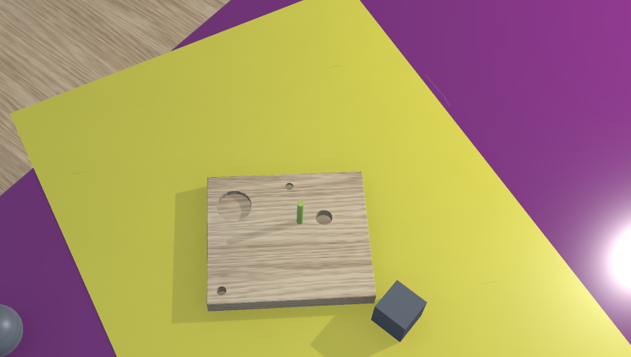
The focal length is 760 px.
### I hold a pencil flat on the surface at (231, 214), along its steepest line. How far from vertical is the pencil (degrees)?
90

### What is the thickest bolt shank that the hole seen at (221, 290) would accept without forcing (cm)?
0.7

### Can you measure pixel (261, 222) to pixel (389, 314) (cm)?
13.0

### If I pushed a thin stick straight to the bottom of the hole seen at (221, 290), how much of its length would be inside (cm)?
1.0

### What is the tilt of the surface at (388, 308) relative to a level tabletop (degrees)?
0

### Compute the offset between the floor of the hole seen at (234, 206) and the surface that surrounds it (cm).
0.5

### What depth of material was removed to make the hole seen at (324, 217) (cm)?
0.9

